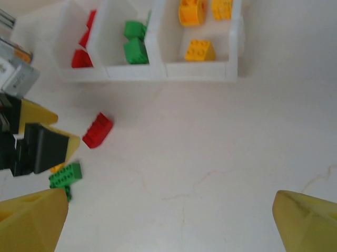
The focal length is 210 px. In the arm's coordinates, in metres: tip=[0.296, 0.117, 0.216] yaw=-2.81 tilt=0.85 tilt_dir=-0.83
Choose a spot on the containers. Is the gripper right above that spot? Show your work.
Containers: at (195, 71)
Spot straight below the gripper: (233, 192)
Error right in the picture ≈ -0.035 m
Error up in the picture ≈ 0.169 m
Picture right, in the arm's axes = (cos(yaw), sin(yaw)) = (cos(-2.81), sin(-2.81)) = (-0.946, -0.326)
Picture up, in the arm's axes = (-sin(yaw), cos(yaw)) = (0.326, -0.946)
Move = error right × picture right + error up × picture up = -0.035 × (-0.946, -0.326) + 0.169 × (0.326, -0.946) = (0.088, -0.148) m
Goal = tip + move = (0.296, 0.117) + (0.088, -0.148) = (0.384, -0.031) m
Distance to move = √(0.088² + (-0.148)²) = 0.172 m
Lined up (within 0.02 m)? 0.172 ≥ 0.02, so no
